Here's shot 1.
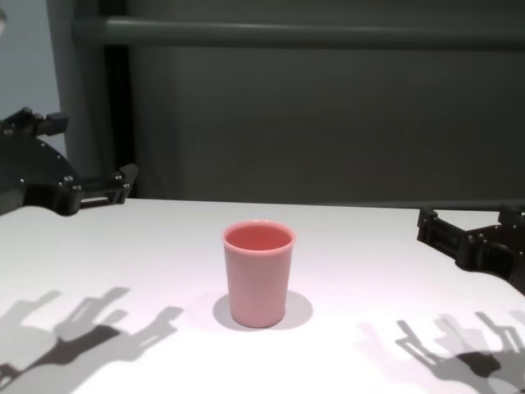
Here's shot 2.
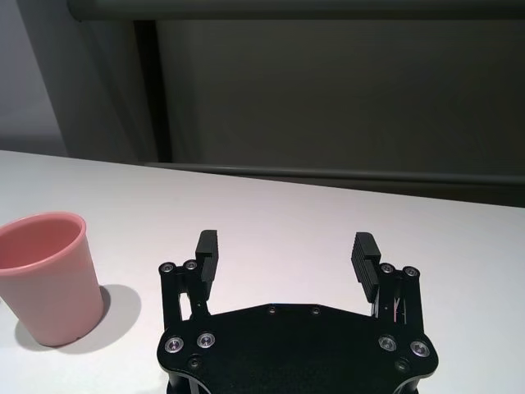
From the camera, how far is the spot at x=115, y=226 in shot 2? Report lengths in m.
0.380

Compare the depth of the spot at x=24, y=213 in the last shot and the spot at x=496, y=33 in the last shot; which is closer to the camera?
spot at x=24, y=213 in the last shot

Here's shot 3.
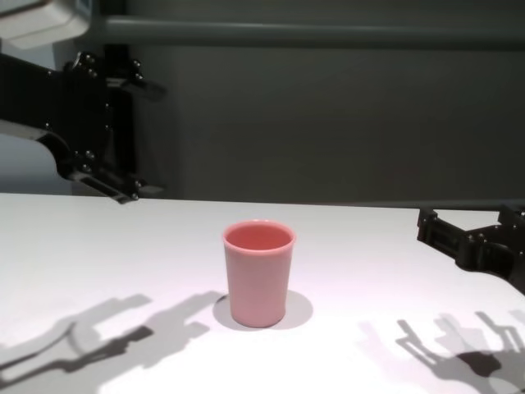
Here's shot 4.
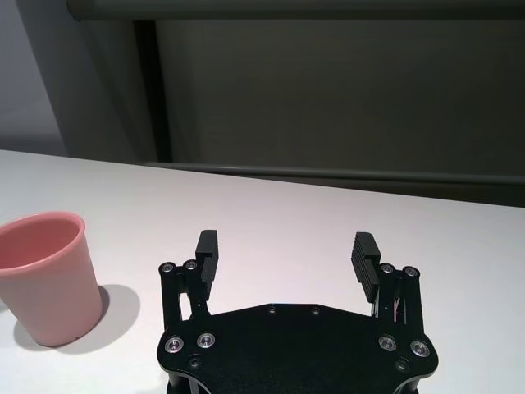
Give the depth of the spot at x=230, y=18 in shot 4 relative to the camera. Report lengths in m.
0.621

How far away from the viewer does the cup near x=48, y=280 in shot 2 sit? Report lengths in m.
0.211

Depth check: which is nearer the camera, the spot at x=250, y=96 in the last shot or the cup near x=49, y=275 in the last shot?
cup near x=49, y=275 in the last shot

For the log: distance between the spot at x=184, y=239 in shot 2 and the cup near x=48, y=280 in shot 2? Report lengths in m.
0.157

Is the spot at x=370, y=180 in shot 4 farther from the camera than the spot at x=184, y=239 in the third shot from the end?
yes

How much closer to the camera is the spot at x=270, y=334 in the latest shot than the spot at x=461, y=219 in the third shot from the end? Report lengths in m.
0.280

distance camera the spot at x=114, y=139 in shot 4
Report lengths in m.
0.796

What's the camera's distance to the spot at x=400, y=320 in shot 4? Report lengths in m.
0.129

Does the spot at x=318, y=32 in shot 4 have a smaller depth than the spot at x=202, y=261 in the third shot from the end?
no

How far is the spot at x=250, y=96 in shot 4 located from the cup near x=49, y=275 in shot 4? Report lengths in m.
0.768

